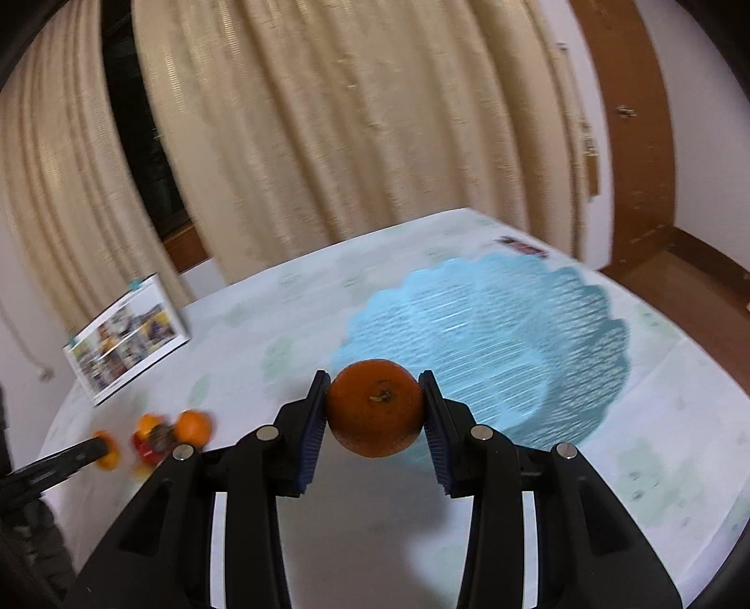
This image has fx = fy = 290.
> Quick check: the dark orange located at 375,407 wider than 70 mm? Yes or no?
No
> How far does the camera sit from the dark orange located at 375,407?
93 mm
